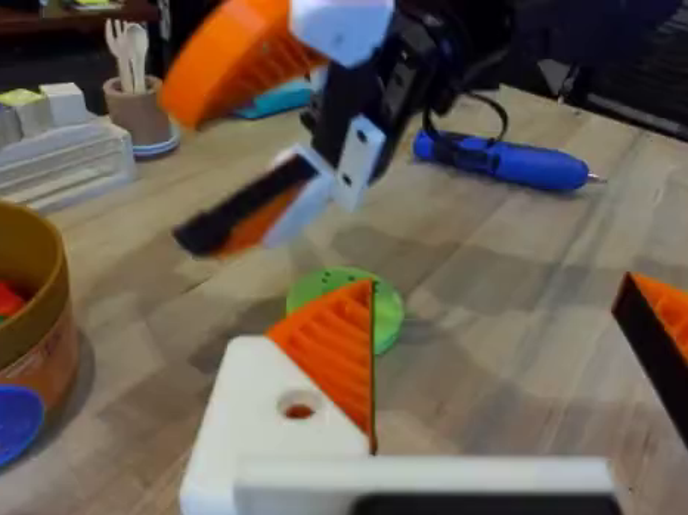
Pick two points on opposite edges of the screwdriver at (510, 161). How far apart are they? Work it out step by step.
Actual size ~ 20.6 cm
Edges: (413, 139), (589, 179)
Size in pixels = sqrt((589 - 413)**2 + (179 - 139)**2) = 180 px
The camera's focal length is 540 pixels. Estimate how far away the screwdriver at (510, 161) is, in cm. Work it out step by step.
Distance = focal length * actual size / size in pixels = 540 * 20.6 / 180 = 61.8 cm
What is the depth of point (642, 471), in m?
0.341
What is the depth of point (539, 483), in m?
0.082
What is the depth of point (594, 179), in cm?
67.0
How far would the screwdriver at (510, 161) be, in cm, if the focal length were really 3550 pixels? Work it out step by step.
Distance = focal length * actual size / size in pixels = 3550 * 20.6 / 180 = 406.3 cm
